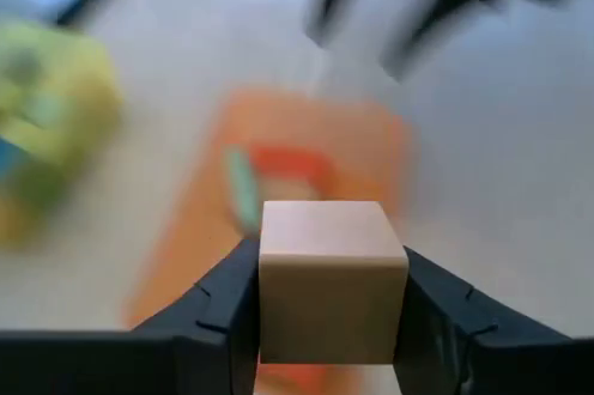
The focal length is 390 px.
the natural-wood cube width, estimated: 3 cm
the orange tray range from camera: 29 cm
